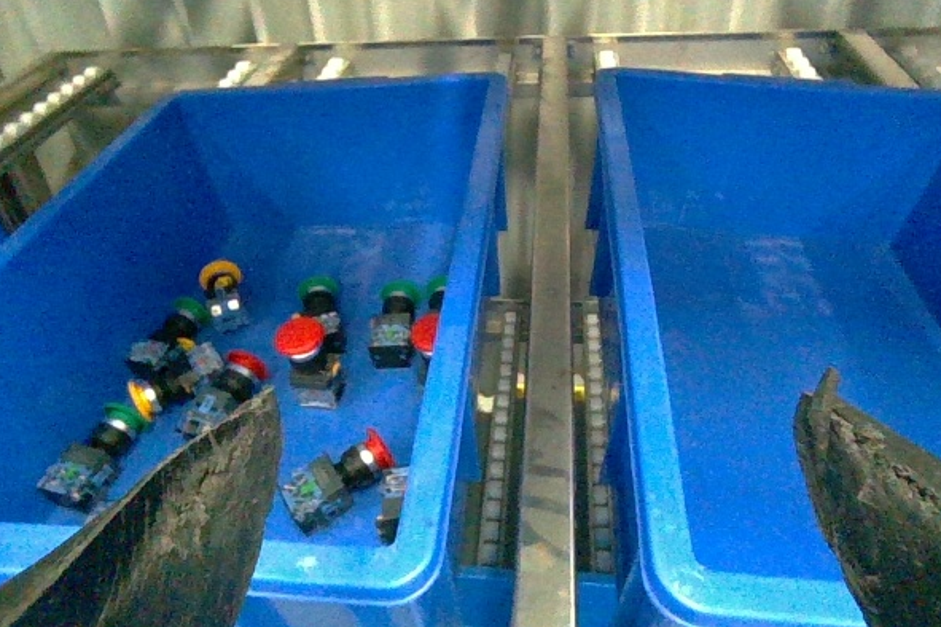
- Is the red button at (301, 336) left or right of the robot hand?
- Left
- Tell me the distance between the camera and the red button at (301, 336). Use centimeters.
- 49.7 centimetres
